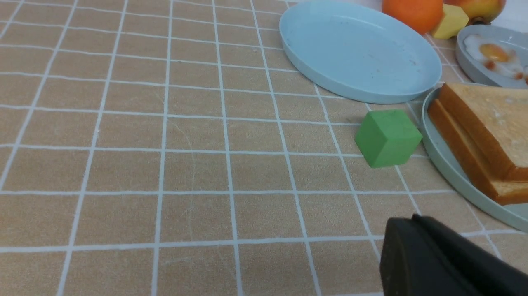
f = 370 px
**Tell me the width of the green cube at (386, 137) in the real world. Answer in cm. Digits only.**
4.7

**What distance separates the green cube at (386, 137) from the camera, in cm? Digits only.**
28.4

